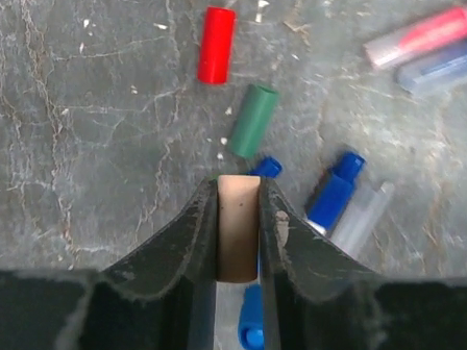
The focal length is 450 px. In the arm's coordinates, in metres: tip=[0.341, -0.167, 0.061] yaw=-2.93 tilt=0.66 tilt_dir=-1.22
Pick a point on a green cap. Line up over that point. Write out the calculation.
Green cap: pixel (261, 99)
Where the gripper would land: (250, 151)
Offset right in the picture ≈ 0.004 m
Offset up in the picture ≈ 0.023 m
Picture right, in the arm's axes = (cos(yaw), sin(yaw)) = (cos(-2.93), sin(-2.93)) = (-0.978, -0.210)
Picture up, in the arm's axes = (-sin(yaw), cos(yaw)) = (0.210, -0.978)
Move = offset right × picture right + offset up × picture up = 0.004 × (-0.978, -0.210) + 0.023 × (0.210, -0.978) = (0.001, -0.023) m
Goal = tip + move = (0.341, -0.167) + (0.001, -0.023) = (0.342, -0.190) m
Length of the move = √(0.001² + (-0.023)²) = 0.023 m
Lined up before the move (within 0.02 m)? 0.023 ≥ 0.02, so no
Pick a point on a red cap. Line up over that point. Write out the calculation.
Red cap: pixel (220, 16)
Where the gripper would land: (250, 151)
Offset right in the picture ≈ -0.012 m
Offset up in the picture ≈ 0.056 m
Picture right, in the arm's axes = (cos(yaw), sin(yaw)) = (cos(-2.93), sin(-2.93)) = (-0.978, -0.210)
Picture up, in the arm's axes = (-sin(yaw), cos(yaw)) = (0.210, -0.978)
Move = offset right × picture right + offset up × picture up = -0.012 × (-0.978, -0.210) + 0.056 × (0.210, -0.978) = (0.023, -0.052) m
Goal = tip + move = (0.341, -0.167) + (0.023, -0.052) = (0.364, -0.219) m
Length of the move = √(0.023² + (-0.052)²) = 0.057 m
Lined up before the move (within 0.02 m)? 0.057 ≥ 0.02, so no
